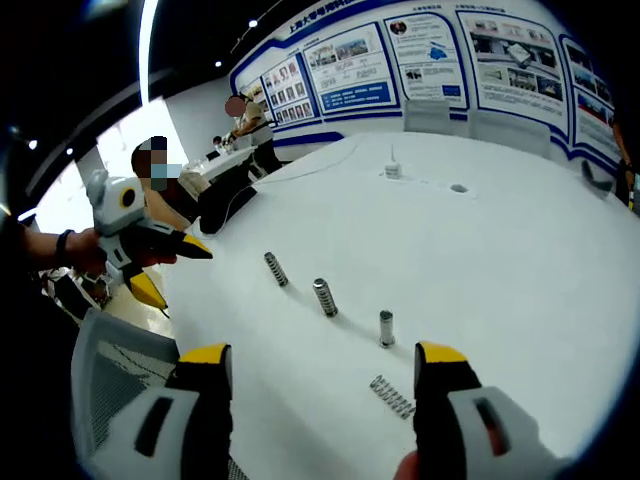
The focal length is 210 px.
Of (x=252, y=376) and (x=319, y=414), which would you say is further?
(x=252, y=376)

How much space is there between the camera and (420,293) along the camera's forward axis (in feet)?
0.766

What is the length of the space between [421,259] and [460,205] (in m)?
0.177

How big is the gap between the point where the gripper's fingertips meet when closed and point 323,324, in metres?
0.117

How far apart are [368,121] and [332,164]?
195.2 centimetres

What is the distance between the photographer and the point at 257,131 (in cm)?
205.0

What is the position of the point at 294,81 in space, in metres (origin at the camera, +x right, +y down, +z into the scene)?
(-0.428, -2.409, 2.333)

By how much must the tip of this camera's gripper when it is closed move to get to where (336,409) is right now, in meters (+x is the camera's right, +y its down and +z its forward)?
(0.008, 0.092, 0.031)

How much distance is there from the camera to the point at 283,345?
22.8 cm

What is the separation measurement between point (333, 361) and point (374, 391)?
55 millimetres

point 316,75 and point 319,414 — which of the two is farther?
point 316,75

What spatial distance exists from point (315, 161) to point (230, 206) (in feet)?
1.266

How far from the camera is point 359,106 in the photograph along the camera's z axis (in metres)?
2.066

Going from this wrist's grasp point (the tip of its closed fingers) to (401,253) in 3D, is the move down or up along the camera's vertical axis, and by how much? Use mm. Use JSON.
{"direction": "up", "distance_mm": 53}

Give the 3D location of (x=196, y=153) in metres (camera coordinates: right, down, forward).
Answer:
(-2.548, -1.883, 3.345)

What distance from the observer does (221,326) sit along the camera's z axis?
270mm

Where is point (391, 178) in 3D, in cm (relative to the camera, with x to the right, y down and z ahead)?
(16.8, -17.2, 48.6)

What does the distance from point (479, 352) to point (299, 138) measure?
3.561 m

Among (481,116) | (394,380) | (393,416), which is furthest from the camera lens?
(481,116)

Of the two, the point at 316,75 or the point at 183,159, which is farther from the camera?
the point at 183,159

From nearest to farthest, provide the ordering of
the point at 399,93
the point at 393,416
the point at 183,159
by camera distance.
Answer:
the point at 393,416 < the point at 399,93 < the point at 183,159

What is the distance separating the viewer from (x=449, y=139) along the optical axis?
70.8cm

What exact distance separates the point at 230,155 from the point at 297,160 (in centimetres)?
172.1

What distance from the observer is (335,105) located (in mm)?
2261

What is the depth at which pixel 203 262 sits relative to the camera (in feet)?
1.396

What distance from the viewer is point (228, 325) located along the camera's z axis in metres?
0.269

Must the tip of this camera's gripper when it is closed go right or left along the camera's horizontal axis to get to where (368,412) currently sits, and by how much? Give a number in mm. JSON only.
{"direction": "right", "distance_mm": 37}
